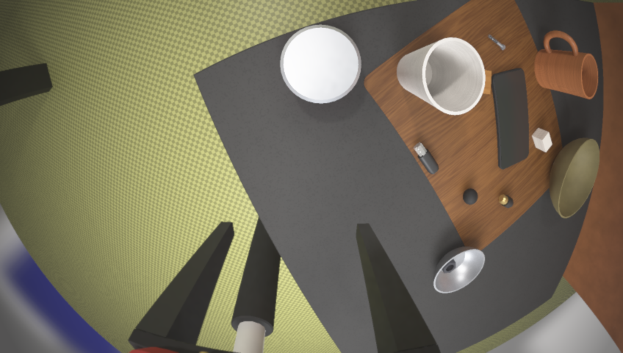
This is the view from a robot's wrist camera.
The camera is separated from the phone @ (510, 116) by 0.284 m.
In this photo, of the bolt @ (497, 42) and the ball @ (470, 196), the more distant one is the ball.
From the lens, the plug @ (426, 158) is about 0.305 m away.
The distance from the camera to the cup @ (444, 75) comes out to 0.244 m.
